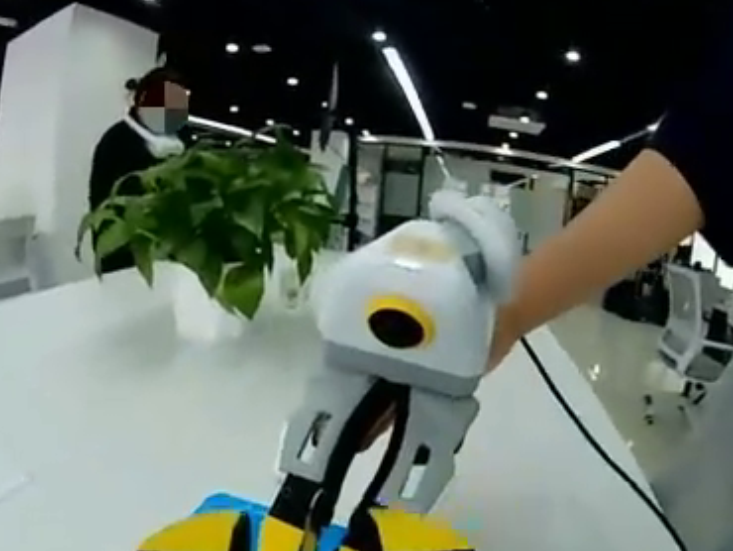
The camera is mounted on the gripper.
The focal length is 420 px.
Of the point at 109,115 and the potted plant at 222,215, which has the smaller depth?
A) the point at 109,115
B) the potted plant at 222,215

B) the potted plant at 222,215

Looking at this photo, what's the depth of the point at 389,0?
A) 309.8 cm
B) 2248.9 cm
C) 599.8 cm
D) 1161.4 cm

A) 309.8 cm

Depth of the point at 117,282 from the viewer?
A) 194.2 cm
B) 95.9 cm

B) 95.9 cm

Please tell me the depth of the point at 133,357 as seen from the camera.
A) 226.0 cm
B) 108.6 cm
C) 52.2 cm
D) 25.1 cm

C) 52.2 cm

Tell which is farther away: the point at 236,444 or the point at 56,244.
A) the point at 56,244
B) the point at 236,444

A) the point at 56,244

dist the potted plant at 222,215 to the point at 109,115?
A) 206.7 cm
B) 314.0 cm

B) 314.0 cm

